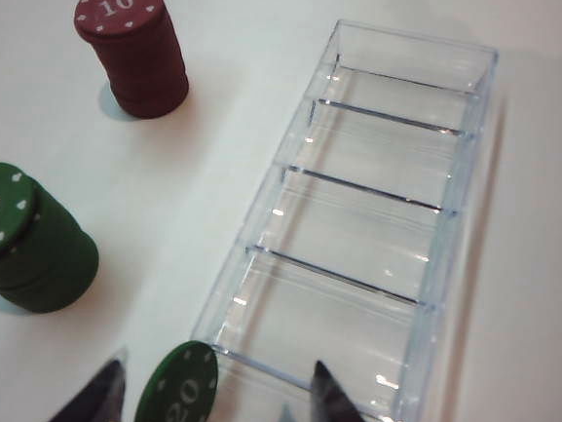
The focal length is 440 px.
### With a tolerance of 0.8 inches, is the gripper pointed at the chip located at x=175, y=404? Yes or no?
no

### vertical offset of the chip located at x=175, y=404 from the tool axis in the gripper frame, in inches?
down by 1.6 inches

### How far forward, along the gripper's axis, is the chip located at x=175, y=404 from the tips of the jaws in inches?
about 1.0 inches

